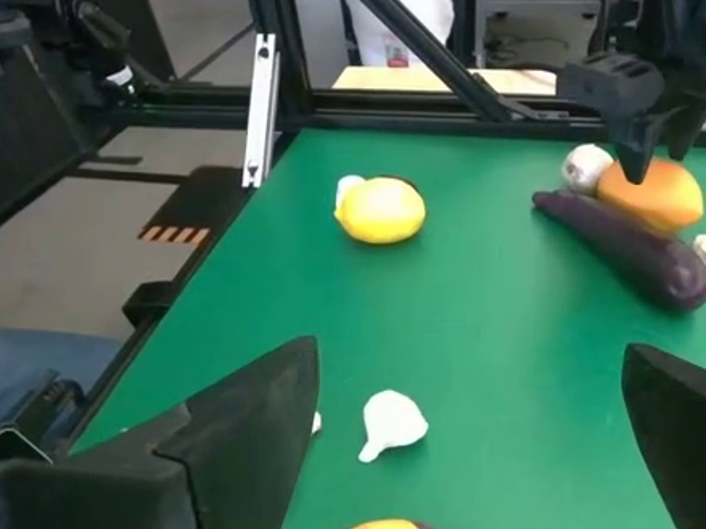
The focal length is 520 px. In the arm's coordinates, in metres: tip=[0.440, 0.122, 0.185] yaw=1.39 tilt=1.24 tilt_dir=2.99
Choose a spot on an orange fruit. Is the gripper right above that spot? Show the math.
Orange fruit: at (655, 196)
Spot straight below the gripper: below the image
Error right in the image ≈ 0.148 m
Error up in the image ≈ 0.267 m
Image right, in the arm's axes = (cos(yaw), sin(yaw)) = (cos(1.39), sin(1.39)) = (0.180, 0.984)
Image up, in the arm's axes = (-sin(yaw), cos(yaw)) = (-0.984, 0.180)
Move = error right × image right + error up × image up = 0.148 × (0.180, 0.984) + 0.267 × (-0.984, 0.180) = (-0.236, 0.194) m
Goal = tip + move = (0.440, 0.122) + (-0.236, 0.194) = (0.204, 0.316) m
Distance to move = √((-0.236)² + 0.194²) = 0.306 m
Lined up (within 0.02 m)? 0.306 ≥ 0.02, so no
